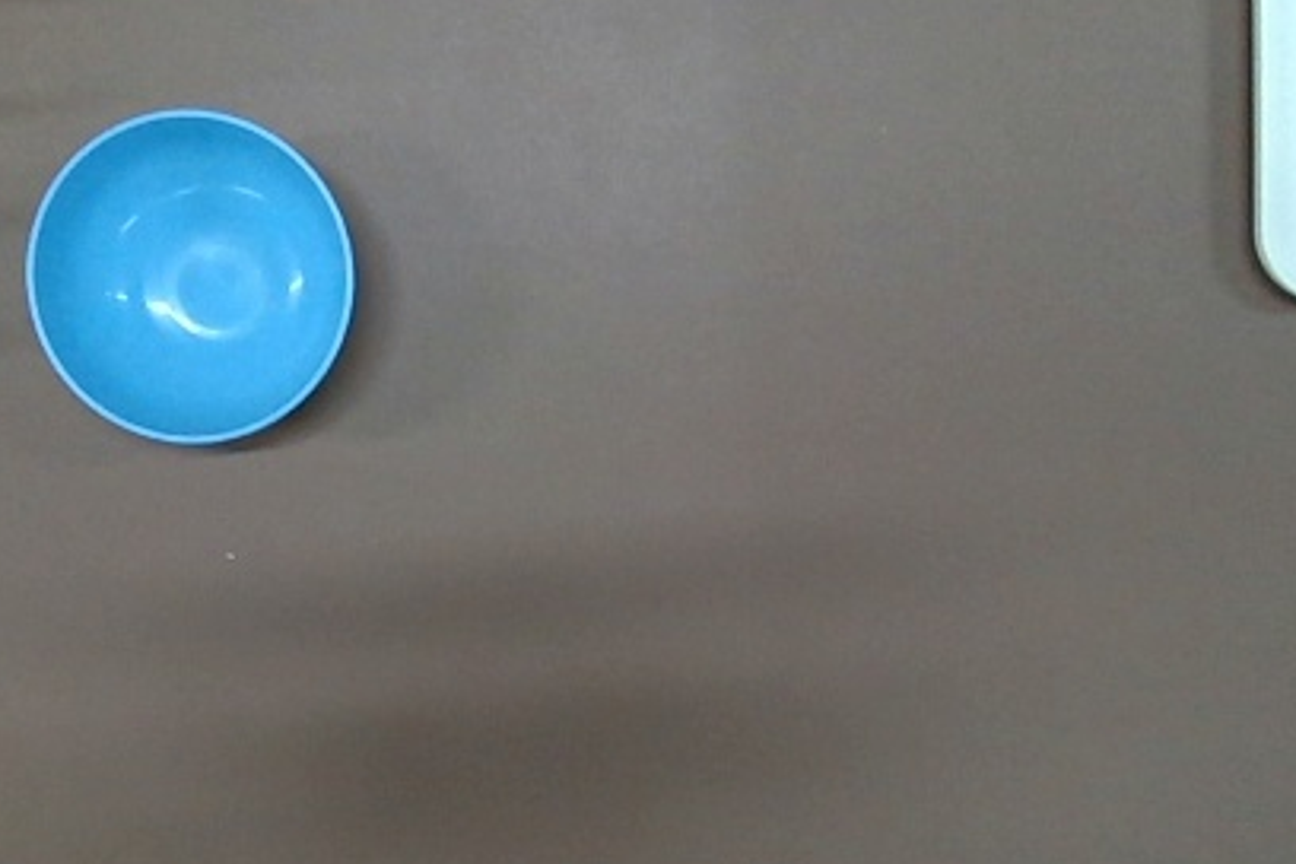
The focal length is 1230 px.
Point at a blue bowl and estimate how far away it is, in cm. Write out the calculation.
Location: (192, 274)
Endpoints: (192, 109), (192, 446)
Size in the image = 446 - 109 = 337 px
True size ≈ 13.9 cm
Distance from the camera = focal length · true size / size in the image = 1230 · 13.9 / 337 = 50.7 cm
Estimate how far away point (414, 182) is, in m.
0.547
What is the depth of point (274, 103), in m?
0.546
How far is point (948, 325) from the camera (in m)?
0.541
